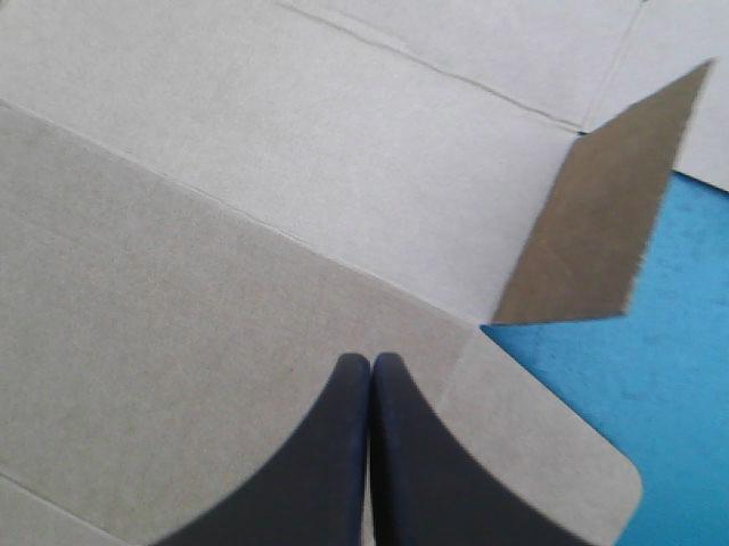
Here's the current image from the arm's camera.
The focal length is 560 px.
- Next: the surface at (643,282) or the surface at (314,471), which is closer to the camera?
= surface at (314,471)
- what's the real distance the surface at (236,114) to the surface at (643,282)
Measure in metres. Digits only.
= 0.207
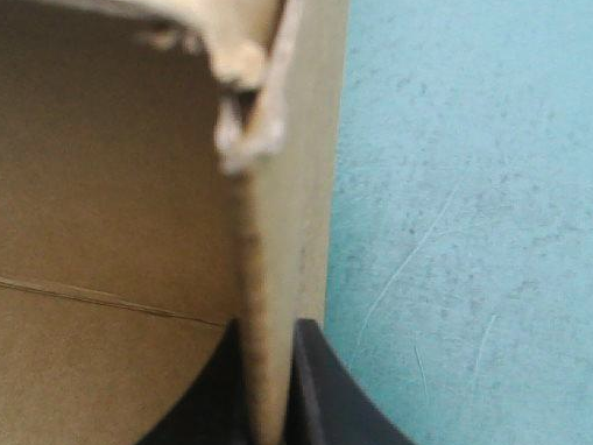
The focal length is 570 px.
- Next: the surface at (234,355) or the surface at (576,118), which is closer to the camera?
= surface at (234,355)
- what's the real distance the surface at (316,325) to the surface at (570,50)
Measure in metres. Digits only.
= 0.226
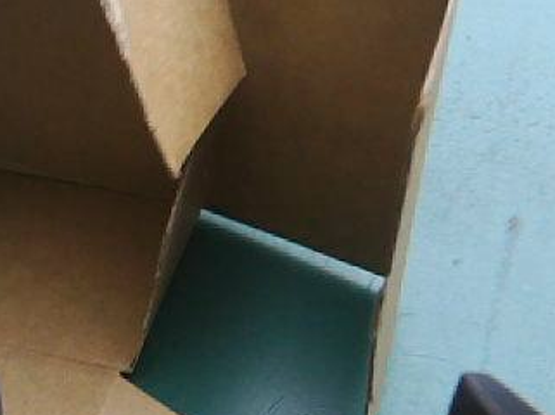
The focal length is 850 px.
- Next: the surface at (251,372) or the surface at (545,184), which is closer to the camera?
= surface at (251,372)
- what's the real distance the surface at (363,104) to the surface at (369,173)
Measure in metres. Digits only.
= 0.036
